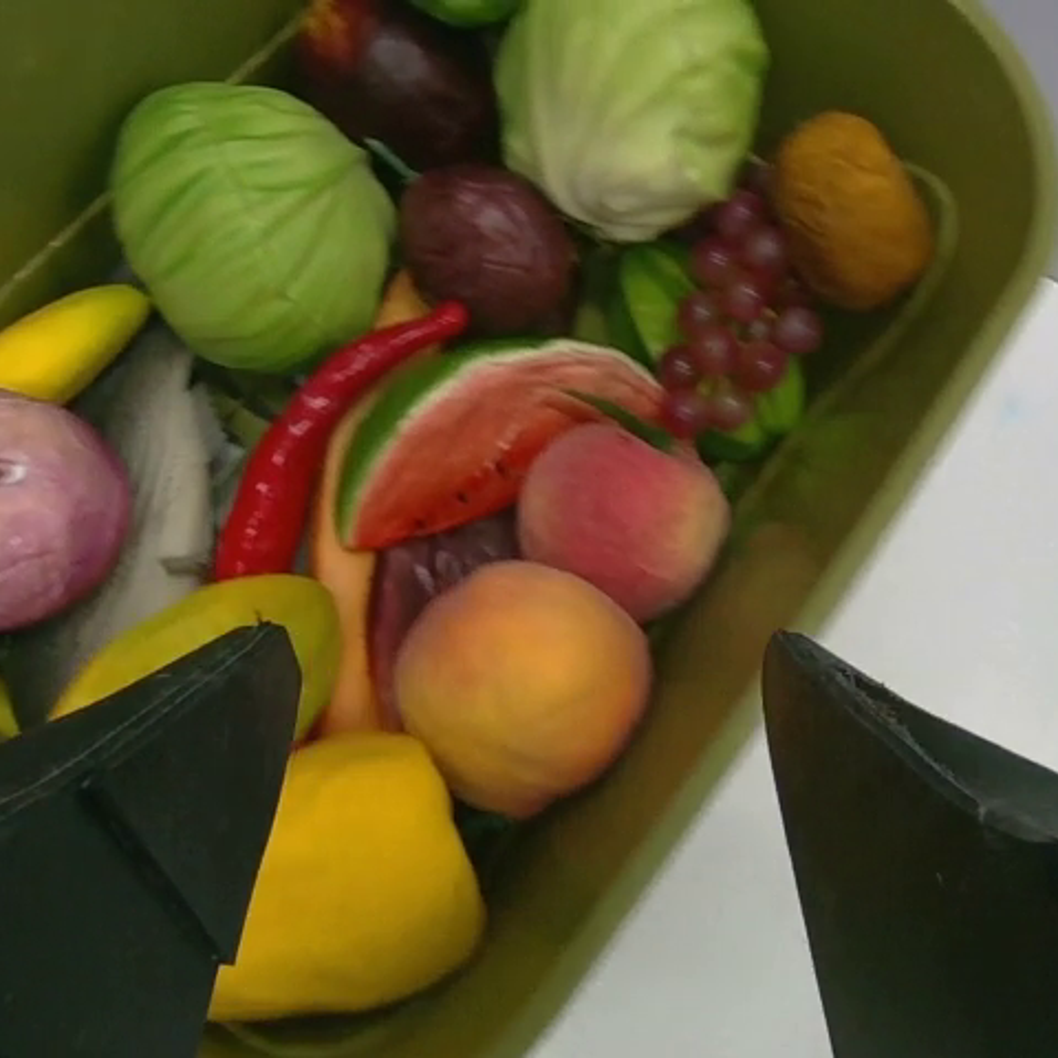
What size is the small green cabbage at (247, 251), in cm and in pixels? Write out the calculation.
Actual size ≈ 8.8 cm
Opposite edges: (236, 366), (264, 88)
Apparent size = √((264 - 236)² + (366 - 88)²) = 279 px
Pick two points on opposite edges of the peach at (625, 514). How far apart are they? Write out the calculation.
Actual size ≈ 6.9 cm
Opposite edges: (533, 463), (713, 562)
Apparent size = √((713 - 533)² + (562 - 463)²) = 205 px
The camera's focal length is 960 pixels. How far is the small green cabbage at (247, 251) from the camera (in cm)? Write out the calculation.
Distance from the camera = focal length × actual size / apparent size = 960 × 8.8 / 279 = 30.3 cm
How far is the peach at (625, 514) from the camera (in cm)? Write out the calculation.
Distance from the camera = focal length × actual size / apparent size = 960 × 6.9 / 205 = 32.3 cm
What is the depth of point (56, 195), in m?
0.317
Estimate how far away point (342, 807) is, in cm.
24.3
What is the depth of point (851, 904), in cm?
10.2
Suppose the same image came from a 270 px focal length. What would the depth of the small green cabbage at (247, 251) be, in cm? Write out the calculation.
Distance from the camera = focal length × actual size / apparent size = 270 × 8.8 / 279 = 8.5 cm
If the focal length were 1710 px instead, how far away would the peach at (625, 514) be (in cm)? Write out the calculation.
Distance from the camera = focal length × actual size / apparent size = 1710 × 6.9 / 205 = 57.6 cm
